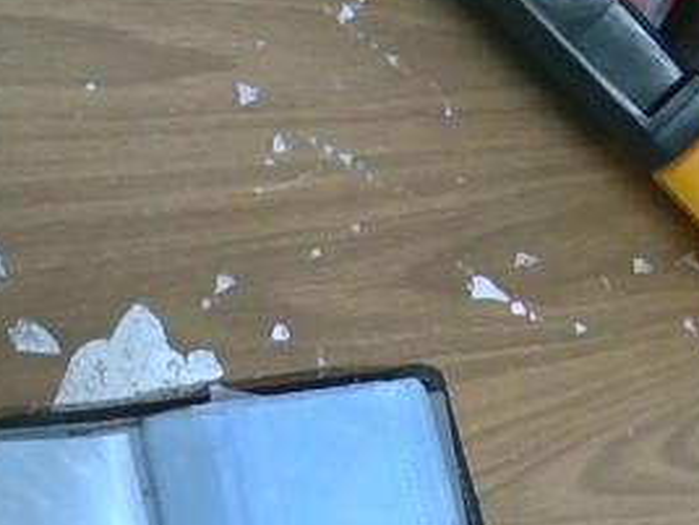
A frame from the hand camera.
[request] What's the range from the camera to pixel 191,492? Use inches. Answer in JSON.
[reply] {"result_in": 8.4}
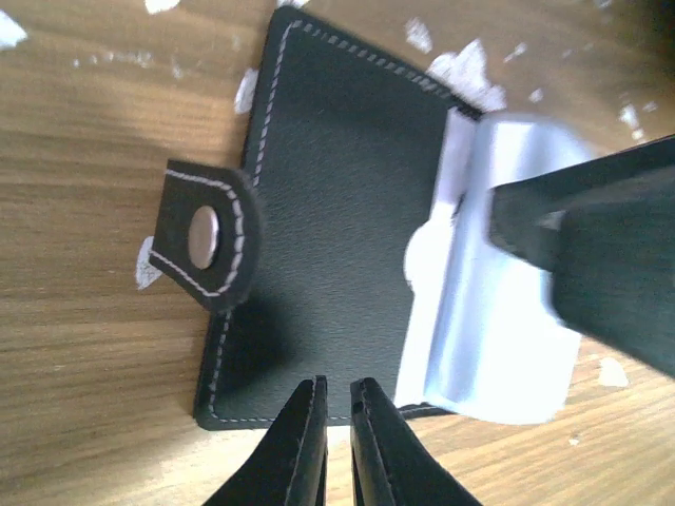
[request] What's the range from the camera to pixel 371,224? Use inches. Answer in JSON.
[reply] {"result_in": 4.6}
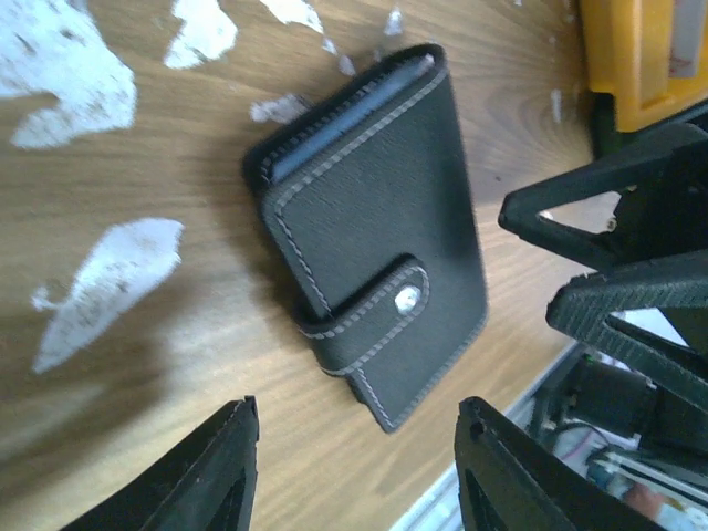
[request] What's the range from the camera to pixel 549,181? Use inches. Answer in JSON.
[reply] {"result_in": 6.4}
